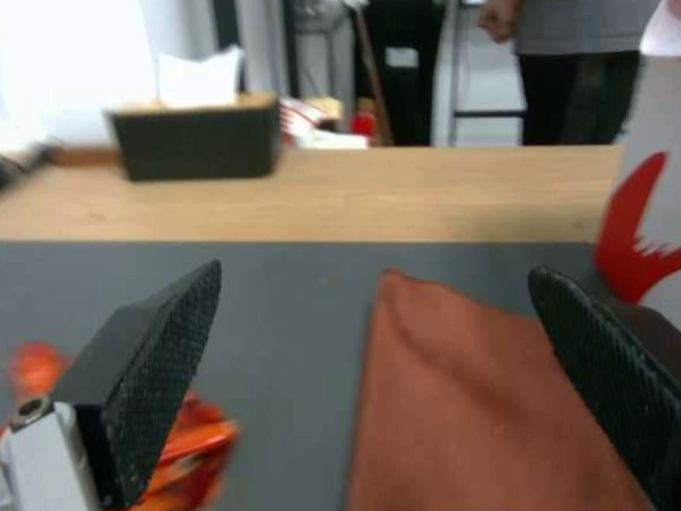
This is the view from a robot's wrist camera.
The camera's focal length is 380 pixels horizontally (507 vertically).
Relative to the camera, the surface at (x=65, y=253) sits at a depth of 419 millimetres.
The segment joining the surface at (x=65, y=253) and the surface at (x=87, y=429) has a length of 436 millimetres.
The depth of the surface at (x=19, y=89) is 658 millimetres.
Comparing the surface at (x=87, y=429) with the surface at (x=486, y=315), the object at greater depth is the surface at (x=486, y=315).
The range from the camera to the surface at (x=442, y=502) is 185 millimetres.
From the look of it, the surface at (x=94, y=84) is 616 millimetres from the camera.
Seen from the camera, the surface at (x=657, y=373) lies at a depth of 75 millimetres.
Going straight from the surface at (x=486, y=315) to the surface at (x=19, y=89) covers 807 millimetres.
